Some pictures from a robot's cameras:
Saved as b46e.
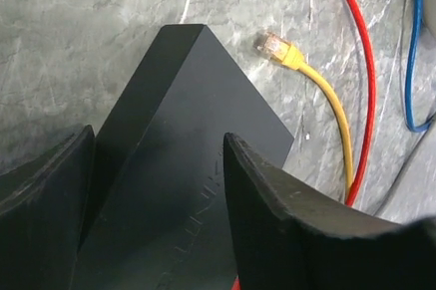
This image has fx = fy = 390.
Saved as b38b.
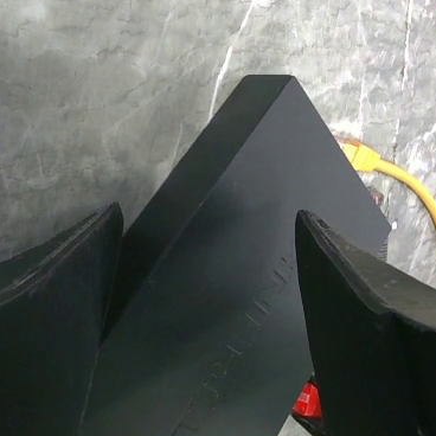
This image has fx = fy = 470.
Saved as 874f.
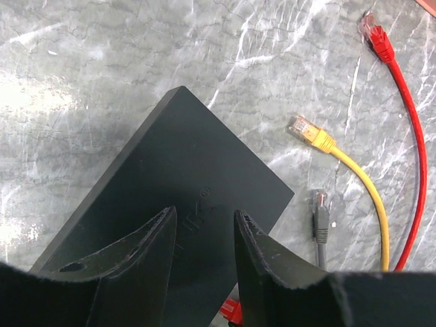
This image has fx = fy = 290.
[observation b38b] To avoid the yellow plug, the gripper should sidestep left.
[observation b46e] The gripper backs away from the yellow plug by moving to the left.
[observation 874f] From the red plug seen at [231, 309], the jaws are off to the left as seen in the photo.
